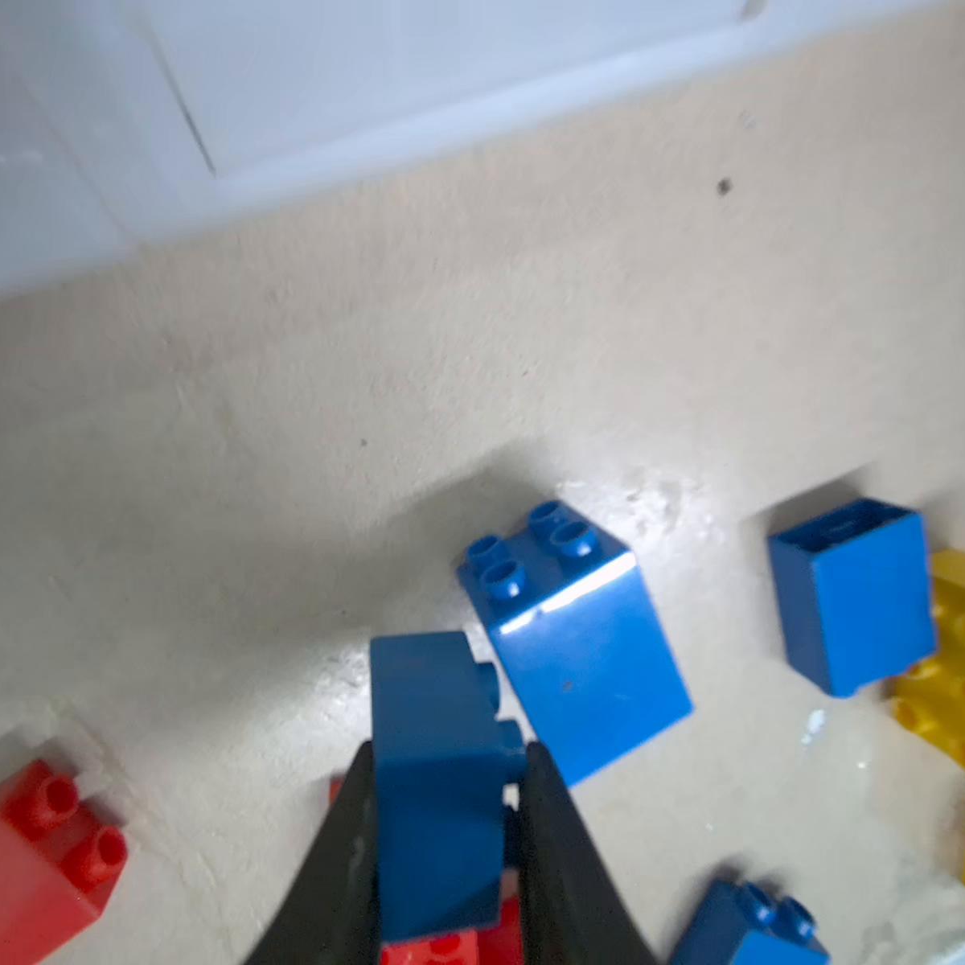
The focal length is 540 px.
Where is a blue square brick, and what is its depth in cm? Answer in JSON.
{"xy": [445, 752], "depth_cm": 7.7}
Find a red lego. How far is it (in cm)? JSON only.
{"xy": [0, 886], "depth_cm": 11.3}
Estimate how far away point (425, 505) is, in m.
0.13
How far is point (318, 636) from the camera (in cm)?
13.2
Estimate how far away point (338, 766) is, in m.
0.14
